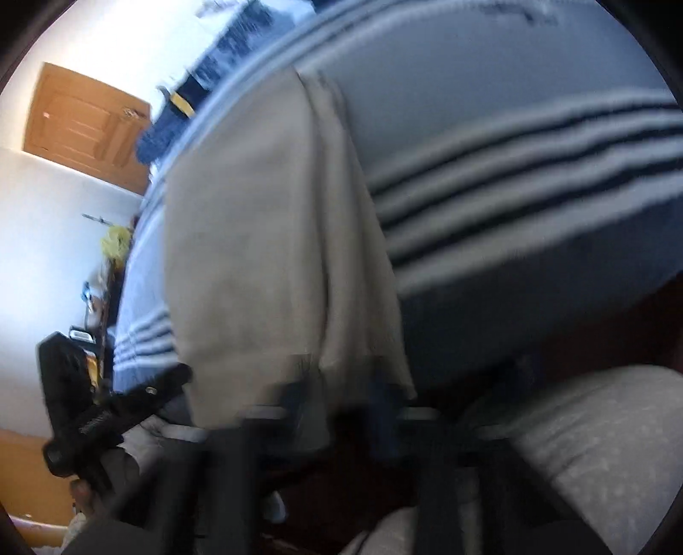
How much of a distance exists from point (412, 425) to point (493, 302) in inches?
2.72

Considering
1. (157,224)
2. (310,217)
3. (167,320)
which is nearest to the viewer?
(310,217)

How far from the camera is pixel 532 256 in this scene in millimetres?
96

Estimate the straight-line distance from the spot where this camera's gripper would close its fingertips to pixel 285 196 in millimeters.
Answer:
103

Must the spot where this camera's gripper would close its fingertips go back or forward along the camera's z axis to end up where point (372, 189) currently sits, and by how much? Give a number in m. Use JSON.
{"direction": "forward", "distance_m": 0.027}

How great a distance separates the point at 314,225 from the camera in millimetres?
138

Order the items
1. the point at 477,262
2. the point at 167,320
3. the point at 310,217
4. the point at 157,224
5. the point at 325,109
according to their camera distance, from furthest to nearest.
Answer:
the point at 157,224
the point at 167,320
the point at 325,109
the point at 310,217
the point at 477,262

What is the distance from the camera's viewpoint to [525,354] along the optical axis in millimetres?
93

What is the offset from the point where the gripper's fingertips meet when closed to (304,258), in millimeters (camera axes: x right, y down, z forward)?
(-18, -54, 5)

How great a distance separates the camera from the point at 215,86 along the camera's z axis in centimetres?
66.9

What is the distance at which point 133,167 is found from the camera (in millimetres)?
1718

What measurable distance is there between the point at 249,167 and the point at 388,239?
0.375ft

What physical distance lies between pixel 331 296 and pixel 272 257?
0.150 ft

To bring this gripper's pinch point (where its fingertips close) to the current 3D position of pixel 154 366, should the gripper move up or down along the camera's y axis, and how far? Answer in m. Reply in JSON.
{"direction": "down", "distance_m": 0.075}

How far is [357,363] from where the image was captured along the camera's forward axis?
0.125m

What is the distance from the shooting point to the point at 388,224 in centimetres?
14.4

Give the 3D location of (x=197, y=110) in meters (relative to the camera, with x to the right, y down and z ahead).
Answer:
(-0.518, -0.681, 0.701)

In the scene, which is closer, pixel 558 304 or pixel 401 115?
pixel 558 304

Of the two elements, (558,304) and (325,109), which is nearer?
(558,304)

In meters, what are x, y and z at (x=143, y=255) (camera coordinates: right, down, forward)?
(-0.483, -0.095, 0.523)

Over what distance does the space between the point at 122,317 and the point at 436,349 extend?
84.3 cm

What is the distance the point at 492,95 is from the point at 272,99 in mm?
178

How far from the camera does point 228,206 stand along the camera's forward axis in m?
0.173

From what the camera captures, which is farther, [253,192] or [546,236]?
[253,192]

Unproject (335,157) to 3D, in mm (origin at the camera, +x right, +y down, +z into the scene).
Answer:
(-1, -83, 147)

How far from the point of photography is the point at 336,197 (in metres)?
0.141
